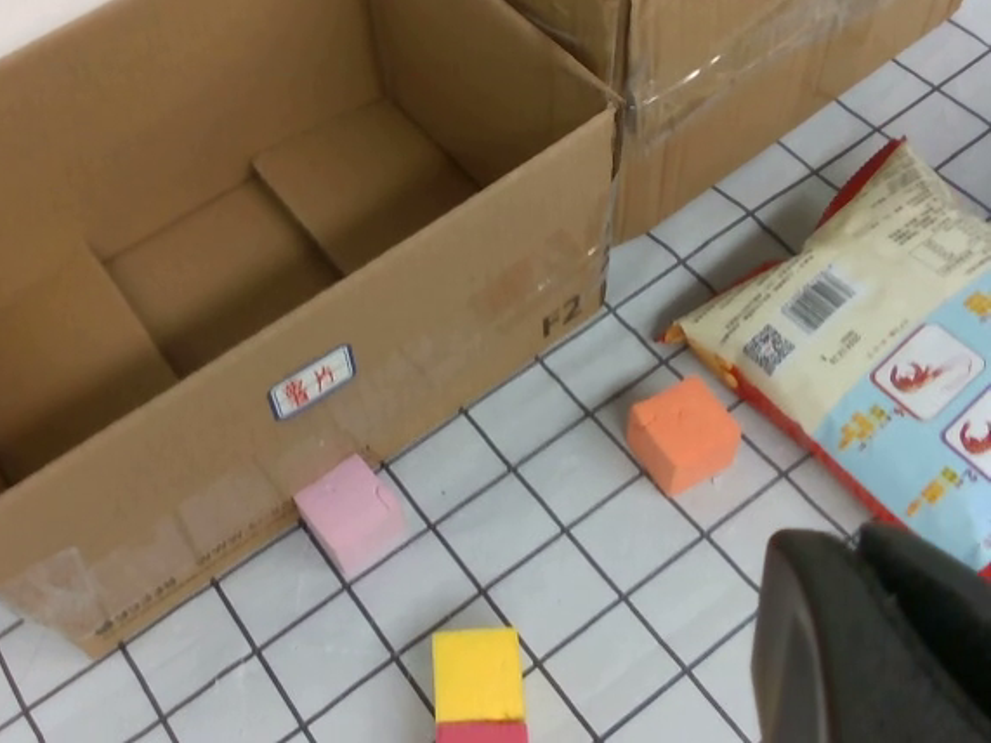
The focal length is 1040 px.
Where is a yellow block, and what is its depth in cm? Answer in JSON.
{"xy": [479, 686], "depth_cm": 42.5}
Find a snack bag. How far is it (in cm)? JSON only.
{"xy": [854, 342], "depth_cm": 46.2}
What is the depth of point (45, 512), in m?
0.372
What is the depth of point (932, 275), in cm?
46.4
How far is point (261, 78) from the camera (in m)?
0.566
